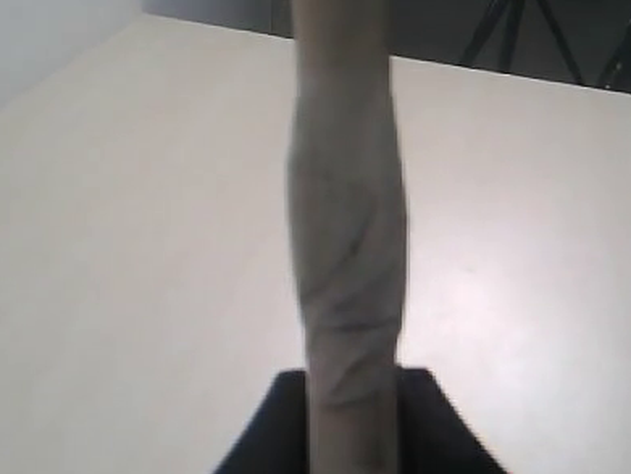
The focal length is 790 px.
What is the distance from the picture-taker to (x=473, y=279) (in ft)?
1.840

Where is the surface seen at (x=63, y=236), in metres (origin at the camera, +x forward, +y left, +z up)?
(0.570, 0.178, 0.001)

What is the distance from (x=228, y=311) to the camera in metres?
0.512

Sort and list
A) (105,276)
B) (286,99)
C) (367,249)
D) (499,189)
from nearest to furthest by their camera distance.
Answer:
(367,249) → (105,276) → (499,189) → (286,99)

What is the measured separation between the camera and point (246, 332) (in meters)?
0.495

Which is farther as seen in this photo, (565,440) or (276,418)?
(565,440)

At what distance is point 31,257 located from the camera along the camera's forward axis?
0.547 m

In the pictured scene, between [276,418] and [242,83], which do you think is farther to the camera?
[242,83]

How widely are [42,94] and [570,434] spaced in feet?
1.889

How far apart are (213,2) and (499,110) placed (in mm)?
544

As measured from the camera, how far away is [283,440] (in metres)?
0.094

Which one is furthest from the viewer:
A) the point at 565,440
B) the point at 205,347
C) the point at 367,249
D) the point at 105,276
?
the point at 105,276

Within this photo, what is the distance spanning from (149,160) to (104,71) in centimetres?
20.3

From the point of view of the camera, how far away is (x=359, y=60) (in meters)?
0.080

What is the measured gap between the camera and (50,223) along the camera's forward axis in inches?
22.93

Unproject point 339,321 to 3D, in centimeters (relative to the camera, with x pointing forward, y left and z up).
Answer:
(8.9, -0.3, -0.9)

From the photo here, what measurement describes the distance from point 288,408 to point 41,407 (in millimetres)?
368

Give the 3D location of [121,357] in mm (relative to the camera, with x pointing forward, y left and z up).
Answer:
(471, 113, -70)

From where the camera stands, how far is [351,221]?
8.5 centimetres

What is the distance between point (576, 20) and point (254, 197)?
3062mm

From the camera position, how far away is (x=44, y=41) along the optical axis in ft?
2.520

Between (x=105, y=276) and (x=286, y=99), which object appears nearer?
(x=105, y=276)

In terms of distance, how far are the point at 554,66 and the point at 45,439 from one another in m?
2.511
